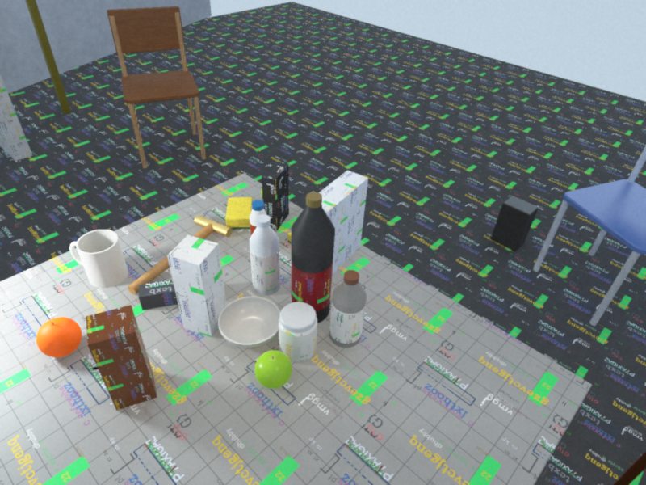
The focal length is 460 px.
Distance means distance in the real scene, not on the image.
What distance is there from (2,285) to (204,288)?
1.805 feet

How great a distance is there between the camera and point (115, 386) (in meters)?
0.816

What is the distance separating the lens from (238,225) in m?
1.276

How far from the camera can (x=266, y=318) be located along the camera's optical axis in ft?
3.387

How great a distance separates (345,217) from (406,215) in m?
1.691

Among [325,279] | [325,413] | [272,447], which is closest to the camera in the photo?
[272,447]

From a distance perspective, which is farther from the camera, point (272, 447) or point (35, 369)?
point (35, 369)

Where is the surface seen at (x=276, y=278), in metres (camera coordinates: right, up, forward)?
(-0.108, -0.084, 1.079)

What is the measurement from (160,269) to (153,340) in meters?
0.202

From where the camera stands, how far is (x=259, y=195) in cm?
142.1

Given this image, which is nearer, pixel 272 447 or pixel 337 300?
pixel 272 447

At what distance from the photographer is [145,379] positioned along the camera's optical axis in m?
0.836

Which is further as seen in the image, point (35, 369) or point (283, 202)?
point (283, 202)

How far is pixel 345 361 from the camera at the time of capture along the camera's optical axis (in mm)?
960

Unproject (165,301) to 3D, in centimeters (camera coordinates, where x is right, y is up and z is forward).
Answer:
(-35.5, -13.4, 104.8)

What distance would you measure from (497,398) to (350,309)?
0.333 metres

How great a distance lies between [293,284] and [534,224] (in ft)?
7.074

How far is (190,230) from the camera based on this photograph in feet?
4.177

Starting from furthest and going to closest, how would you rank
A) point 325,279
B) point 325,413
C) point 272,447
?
point 325,279 > point 325,413 > point 272,447

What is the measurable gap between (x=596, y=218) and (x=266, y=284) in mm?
1586

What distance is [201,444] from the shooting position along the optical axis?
814mm

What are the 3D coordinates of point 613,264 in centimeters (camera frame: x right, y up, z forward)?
(153.1, -11.7, 244.8)

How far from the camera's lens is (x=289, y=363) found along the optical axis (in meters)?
0.891
